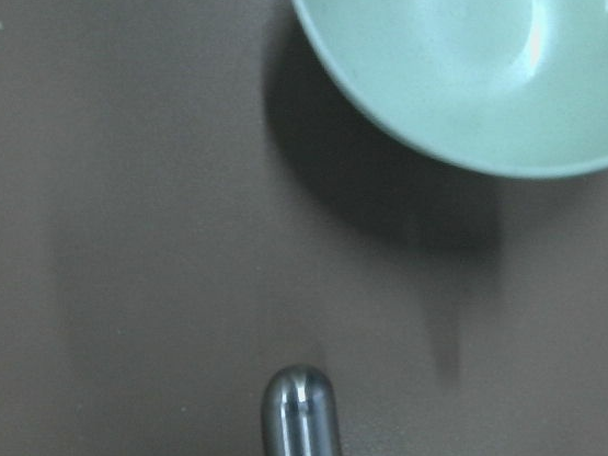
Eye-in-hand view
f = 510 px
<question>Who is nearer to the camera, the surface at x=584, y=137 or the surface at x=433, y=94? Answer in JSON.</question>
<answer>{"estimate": "surface at x=584, y=137"}</answer>
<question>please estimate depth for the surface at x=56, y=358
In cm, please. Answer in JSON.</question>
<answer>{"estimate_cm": 18.2}</answer>
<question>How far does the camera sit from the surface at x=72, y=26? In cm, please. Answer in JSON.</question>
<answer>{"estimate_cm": 18.0}</answer>
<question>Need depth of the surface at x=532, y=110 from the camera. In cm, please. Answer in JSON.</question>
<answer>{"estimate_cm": 16.8}</answer>
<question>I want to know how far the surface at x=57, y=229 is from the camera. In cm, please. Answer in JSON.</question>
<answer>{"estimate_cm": 18.1}</answer>
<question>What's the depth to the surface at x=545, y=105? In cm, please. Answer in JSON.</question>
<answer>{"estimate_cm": 16.7}</answer>
